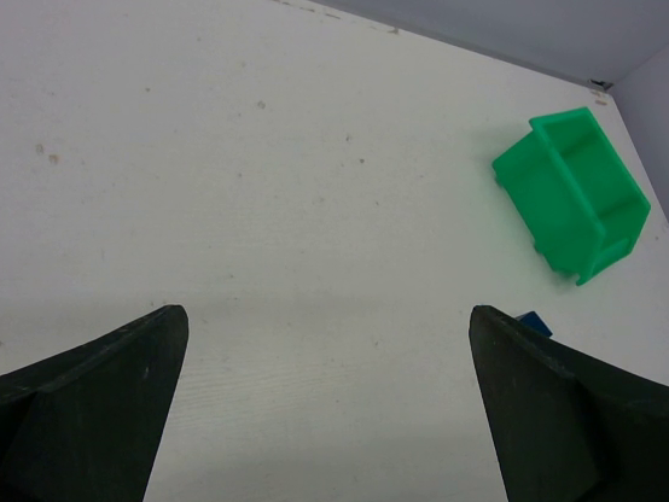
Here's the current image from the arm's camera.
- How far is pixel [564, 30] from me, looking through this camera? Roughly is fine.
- 69 cm
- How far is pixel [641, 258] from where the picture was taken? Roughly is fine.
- 63 cm
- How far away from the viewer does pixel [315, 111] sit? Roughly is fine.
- 47 cm
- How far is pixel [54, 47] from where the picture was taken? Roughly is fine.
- 38 cm
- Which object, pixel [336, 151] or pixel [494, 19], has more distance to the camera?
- pixel [494, 19]
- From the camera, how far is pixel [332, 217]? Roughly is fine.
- 43 cm
